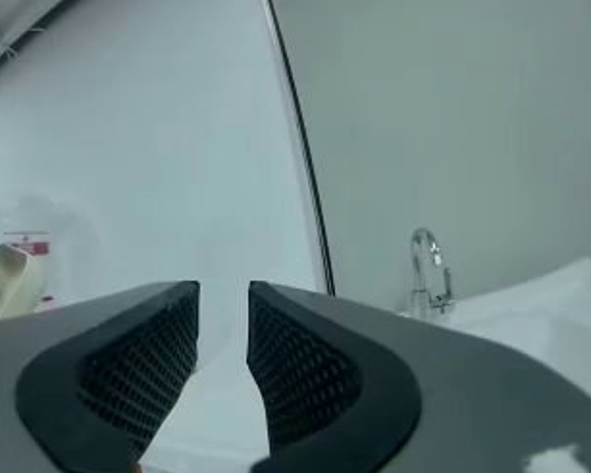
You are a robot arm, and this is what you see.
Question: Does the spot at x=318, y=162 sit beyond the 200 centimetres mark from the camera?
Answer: no

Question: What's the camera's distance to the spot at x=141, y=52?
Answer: 95.4 centimetres

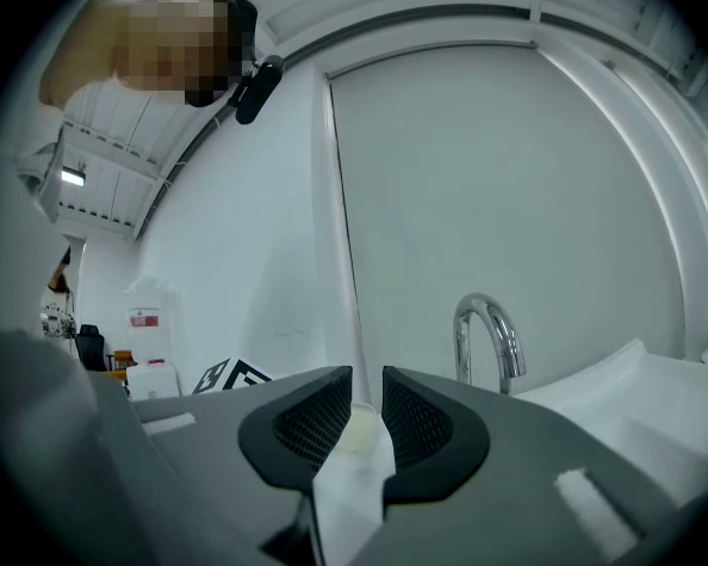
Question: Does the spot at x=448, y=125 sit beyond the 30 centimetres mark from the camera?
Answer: yes

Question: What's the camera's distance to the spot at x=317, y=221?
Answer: 45.8 centimetres

